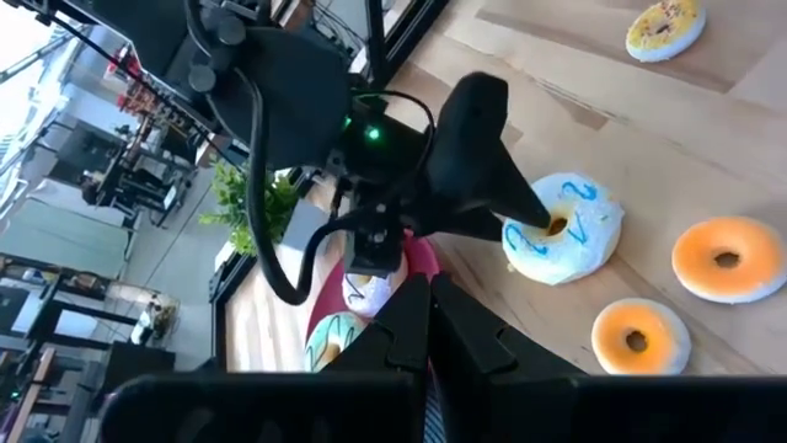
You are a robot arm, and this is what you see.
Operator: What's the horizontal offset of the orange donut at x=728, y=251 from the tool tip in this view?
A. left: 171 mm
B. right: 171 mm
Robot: B
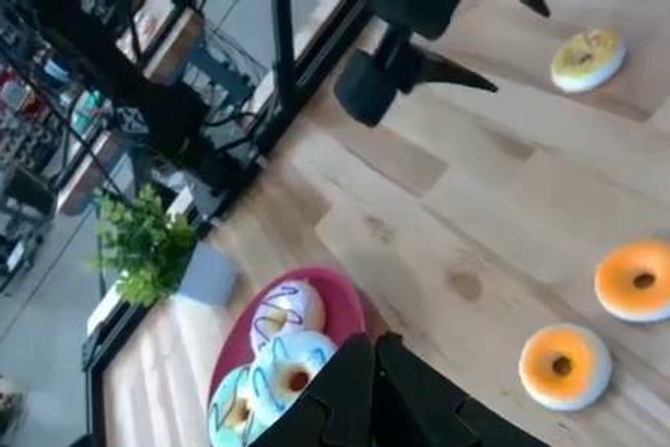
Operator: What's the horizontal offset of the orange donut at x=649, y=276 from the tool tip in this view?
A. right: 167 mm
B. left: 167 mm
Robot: A
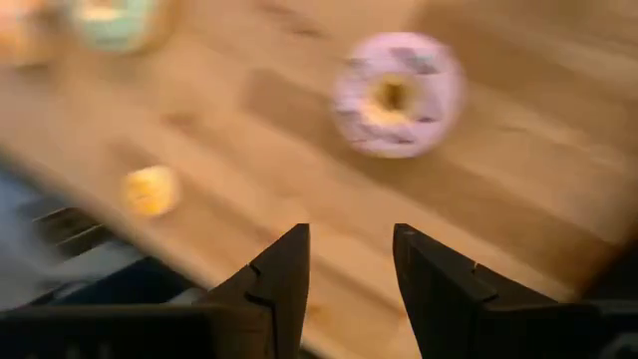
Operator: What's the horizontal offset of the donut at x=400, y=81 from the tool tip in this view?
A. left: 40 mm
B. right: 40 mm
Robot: B
